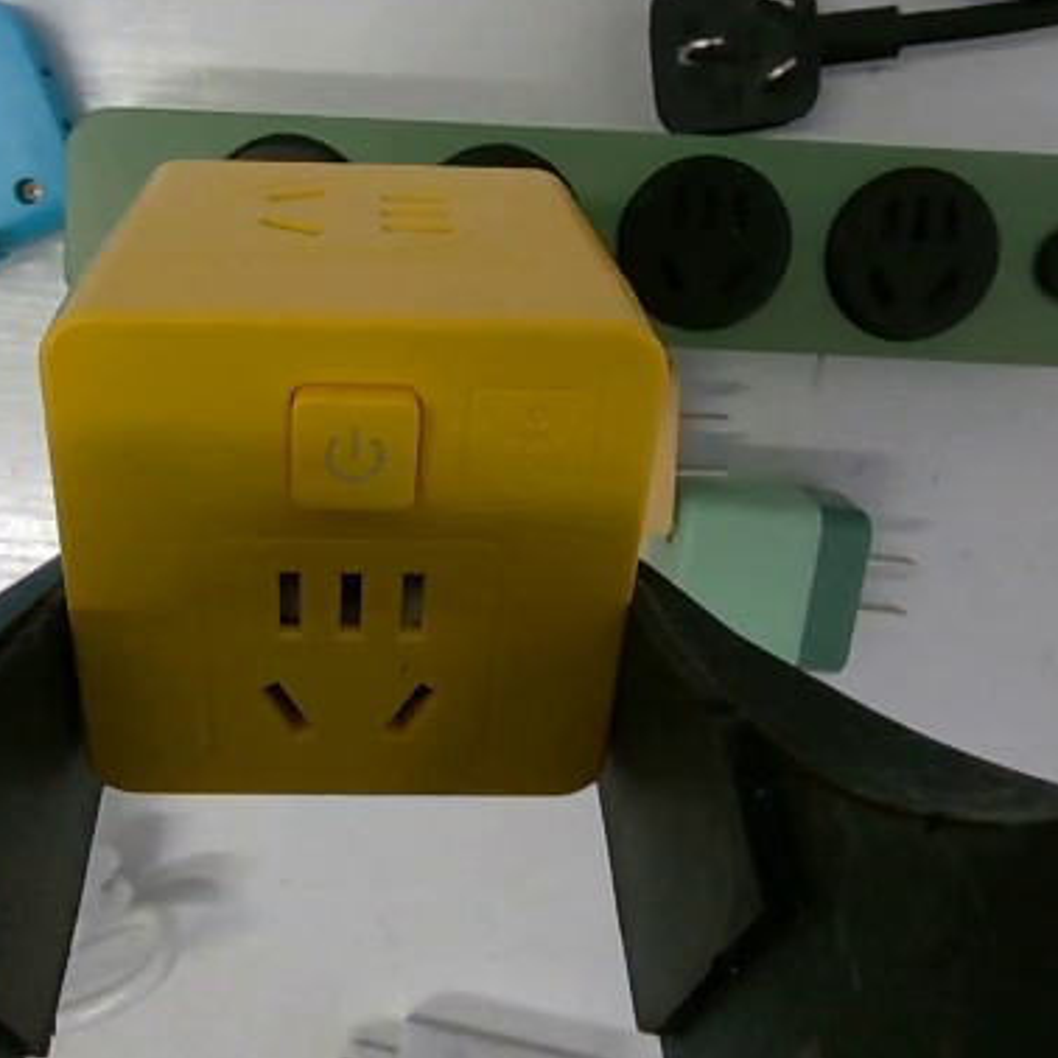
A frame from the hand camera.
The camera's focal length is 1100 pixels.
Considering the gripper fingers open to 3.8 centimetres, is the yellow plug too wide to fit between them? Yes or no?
Yes.

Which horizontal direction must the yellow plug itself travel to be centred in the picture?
Right.

